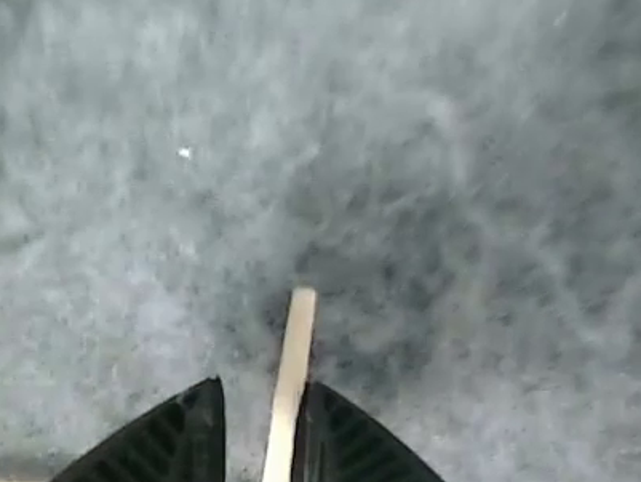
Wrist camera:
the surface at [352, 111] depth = 12.6 centimetres
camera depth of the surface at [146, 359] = 13.7 centimetres
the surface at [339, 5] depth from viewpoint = 12.1 centimetres
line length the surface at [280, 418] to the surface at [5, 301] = 5.7 centimetres
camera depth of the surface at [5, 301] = 13.3 centimetres
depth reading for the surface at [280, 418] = 14.1 centimetres
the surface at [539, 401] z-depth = 14.4 centimetres
